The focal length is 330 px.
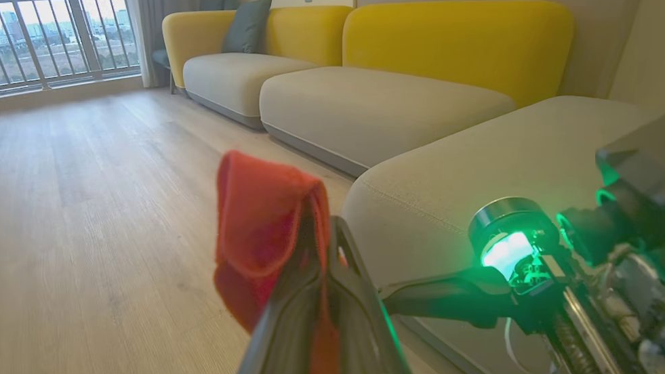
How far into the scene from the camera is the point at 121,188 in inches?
56.82

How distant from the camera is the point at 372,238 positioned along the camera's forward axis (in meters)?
0.693

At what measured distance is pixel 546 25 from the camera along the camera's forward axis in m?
1.337

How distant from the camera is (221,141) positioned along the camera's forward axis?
6.302ft

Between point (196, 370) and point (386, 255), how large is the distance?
0.477m

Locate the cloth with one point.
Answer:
[260, 223]

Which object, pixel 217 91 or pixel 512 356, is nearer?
pixel 512 356

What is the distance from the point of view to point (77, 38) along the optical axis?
3179 mm

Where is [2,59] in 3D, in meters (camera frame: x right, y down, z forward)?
(-3.001, -1.163, 2.855)

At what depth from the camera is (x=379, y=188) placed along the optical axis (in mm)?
678

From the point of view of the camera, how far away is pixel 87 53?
128.78 inches

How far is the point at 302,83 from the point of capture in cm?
156.9

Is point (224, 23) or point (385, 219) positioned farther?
point (224, 23)

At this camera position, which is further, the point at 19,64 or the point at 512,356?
the point at 19,64

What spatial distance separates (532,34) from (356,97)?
2.578ft

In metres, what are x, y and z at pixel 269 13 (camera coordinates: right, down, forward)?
(-0.498, -1.365, 2.570)

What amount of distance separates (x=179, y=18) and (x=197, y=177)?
1.806 m

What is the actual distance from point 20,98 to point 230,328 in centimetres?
343.3
